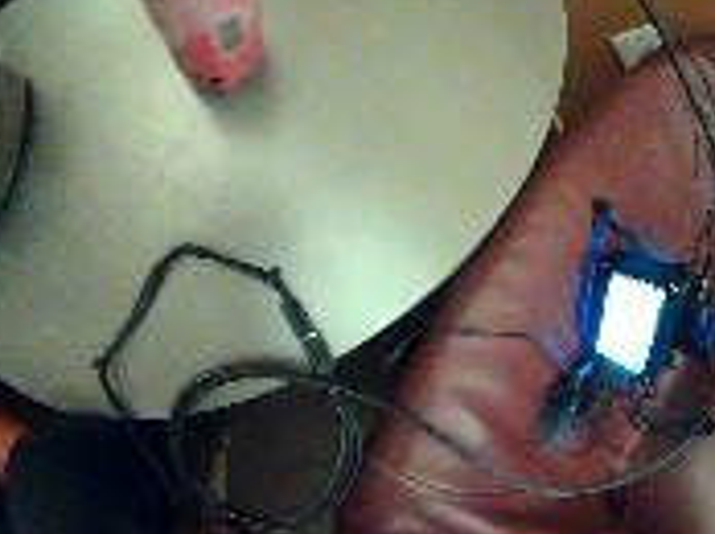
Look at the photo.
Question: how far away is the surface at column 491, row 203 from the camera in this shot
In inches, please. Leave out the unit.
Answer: 10.8

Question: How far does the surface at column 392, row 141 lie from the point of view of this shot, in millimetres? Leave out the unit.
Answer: 255

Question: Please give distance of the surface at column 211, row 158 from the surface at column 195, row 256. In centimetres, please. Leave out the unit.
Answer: 7.6

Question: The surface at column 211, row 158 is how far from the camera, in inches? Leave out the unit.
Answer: 9.2

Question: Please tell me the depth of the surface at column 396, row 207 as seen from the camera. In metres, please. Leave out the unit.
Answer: 0.258

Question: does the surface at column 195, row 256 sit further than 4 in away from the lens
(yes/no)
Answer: Yes

